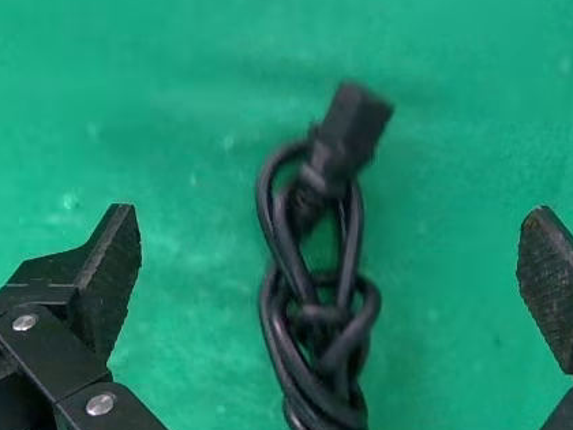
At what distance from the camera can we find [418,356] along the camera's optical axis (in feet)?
0.812

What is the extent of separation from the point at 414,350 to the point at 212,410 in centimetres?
8.7

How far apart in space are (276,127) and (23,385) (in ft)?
0.518

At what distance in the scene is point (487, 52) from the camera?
0.786 feet

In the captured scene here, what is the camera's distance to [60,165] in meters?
0.240

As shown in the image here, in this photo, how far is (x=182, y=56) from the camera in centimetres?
23.8

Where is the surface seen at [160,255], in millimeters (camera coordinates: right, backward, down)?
(-51, -243, 17)

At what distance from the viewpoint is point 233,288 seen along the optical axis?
24.5cm

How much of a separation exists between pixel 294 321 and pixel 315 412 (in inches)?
1.39

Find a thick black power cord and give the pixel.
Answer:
[318,310]

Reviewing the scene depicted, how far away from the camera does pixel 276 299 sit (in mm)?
235

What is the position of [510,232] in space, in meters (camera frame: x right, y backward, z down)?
(0.093, -0.245, 0.007)

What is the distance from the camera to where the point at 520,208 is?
244 millimetres

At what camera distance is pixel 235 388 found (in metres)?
0.247

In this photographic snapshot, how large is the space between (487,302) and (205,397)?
0.123 metres
